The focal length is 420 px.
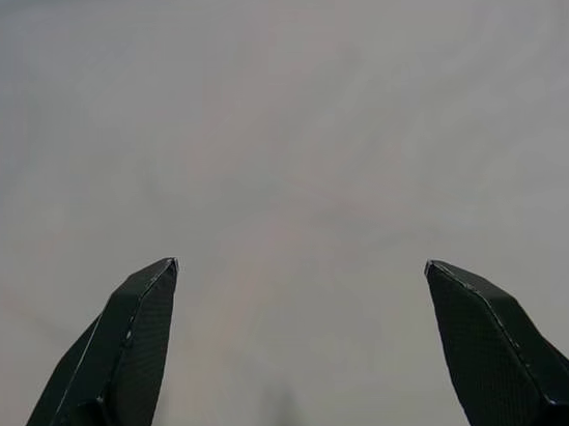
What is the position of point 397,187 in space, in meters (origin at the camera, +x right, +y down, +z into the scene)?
(0.083, -0.019, 0.316)

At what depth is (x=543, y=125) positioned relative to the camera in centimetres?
35.2

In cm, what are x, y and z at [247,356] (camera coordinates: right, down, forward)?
(-2.1, 7.8, 22.7)

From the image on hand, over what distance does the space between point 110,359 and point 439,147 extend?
32.3 cm

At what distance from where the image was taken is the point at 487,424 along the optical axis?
0.263 feet

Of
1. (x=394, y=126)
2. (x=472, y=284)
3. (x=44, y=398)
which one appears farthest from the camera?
(x=394, y=126)

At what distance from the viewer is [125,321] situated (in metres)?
0.075

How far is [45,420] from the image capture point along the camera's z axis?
0.197ft

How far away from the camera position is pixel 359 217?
298 mm

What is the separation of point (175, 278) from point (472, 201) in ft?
0.831

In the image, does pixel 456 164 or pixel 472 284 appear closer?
pixel 472 284

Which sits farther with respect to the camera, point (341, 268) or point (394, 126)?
point (394, 126)

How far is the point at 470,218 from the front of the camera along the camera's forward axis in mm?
290

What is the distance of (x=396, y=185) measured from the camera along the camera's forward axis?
0.317 m

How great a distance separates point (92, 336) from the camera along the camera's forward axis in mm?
73

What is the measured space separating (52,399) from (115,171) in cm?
31.2

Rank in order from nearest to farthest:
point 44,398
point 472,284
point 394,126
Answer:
point 44,398, point 472,284, point 394,126

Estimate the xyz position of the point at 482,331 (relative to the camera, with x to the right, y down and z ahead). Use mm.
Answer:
(38, 23, 83)

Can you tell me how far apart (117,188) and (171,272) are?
25.9 centimetres

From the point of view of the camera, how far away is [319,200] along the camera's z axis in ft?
1.024

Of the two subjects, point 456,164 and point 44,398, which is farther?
point 456,164

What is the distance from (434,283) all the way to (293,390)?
0.134m

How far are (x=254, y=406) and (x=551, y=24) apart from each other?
1.632 feet
